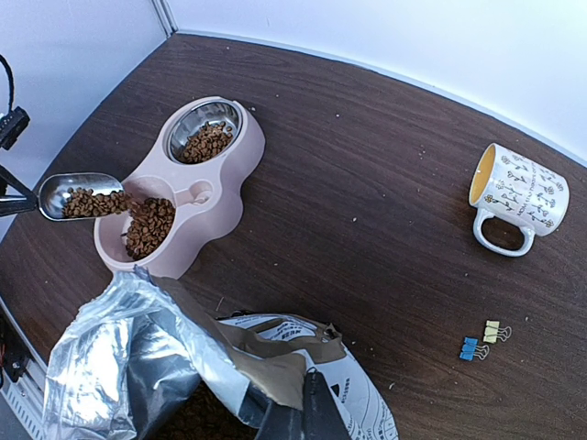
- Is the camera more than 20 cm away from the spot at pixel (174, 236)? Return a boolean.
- true
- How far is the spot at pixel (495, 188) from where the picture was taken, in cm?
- about 31.2 cm
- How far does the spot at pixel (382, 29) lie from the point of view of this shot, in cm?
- about 45.3 cm
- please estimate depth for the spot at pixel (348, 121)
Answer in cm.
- about 45.9 cm
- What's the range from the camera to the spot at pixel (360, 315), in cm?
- about 33.7 cm
